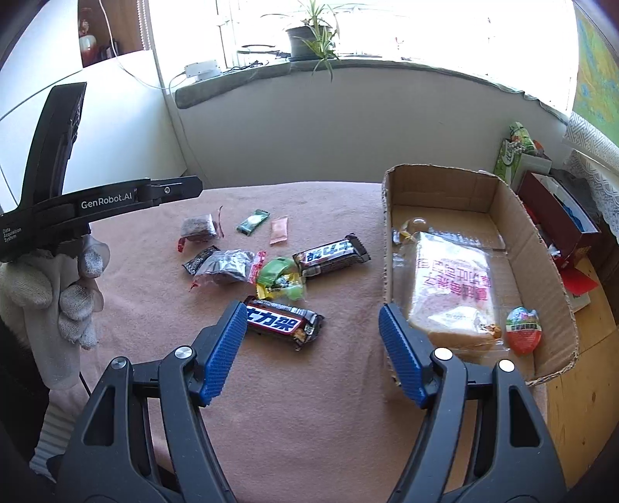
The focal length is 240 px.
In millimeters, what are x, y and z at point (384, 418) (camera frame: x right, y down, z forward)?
(56, 133, 141)

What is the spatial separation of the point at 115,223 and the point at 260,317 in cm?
42.5

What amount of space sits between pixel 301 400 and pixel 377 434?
6.6cm

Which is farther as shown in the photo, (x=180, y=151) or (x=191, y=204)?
(x=180, y=151)

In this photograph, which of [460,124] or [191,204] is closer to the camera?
[191,204]

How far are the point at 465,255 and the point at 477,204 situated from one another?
0.139 meters

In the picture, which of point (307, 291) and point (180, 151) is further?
point (180, 151)

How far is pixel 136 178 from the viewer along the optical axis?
571 millimetres

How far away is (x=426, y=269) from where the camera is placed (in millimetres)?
178

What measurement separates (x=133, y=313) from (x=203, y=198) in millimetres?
234

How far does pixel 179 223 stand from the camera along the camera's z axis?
34.4cm

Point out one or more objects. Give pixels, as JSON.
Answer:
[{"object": "cardboard box", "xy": [534, 232]}]

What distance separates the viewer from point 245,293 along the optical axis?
24.4cm

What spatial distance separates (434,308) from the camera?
154 millimetres

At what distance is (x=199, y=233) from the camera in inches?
11.14

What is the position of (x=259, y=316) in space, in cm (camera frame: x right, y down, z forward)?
(-4.5, 6.3, 20.0)

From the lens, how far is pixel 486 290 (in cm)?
15.9

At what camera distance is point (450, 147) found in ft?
2.148
